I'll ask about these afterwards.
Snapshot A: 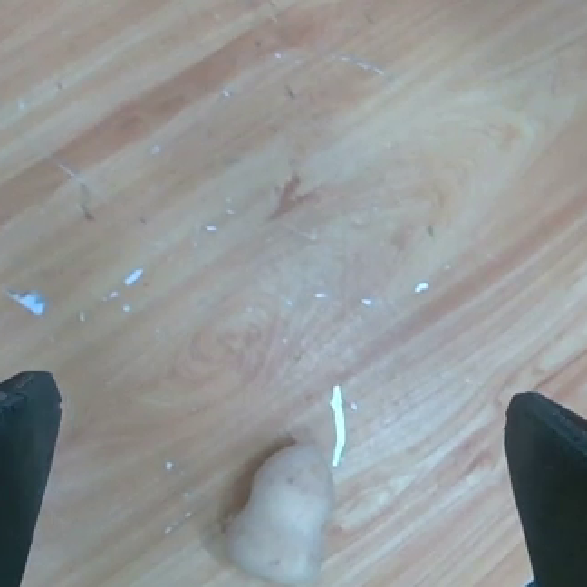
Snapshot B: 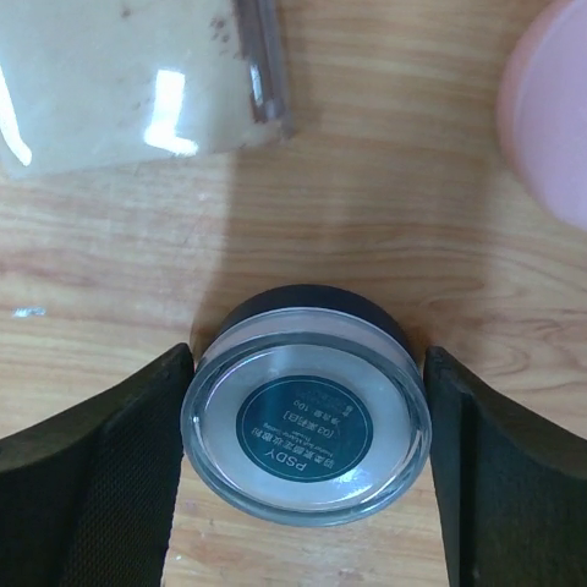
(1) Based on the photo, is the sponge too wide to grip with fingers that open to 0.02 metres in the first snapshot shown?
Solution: Yes
